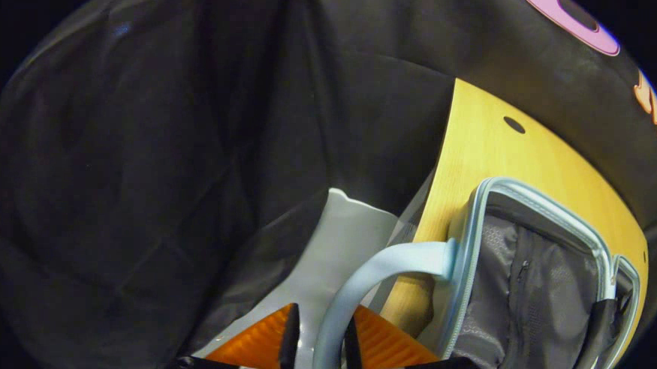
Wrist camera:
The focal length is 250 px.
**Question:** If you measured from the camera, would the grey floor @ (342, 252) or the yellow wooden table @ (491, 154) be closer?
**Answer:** The yellow wooden table

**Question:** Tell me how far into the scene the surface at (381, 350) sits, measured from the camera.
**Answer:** Roughly 7 cm

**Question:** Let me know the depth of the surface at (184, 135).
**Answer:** Roughly 30 cm

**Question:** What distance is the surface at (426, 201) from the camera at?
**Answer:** Roughly 23 cm

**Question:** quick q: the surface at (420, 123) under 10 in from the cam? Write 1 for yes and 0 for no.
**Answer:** 0

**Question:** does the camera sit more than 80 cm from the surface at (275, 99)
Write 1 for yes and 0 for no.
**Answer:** 0

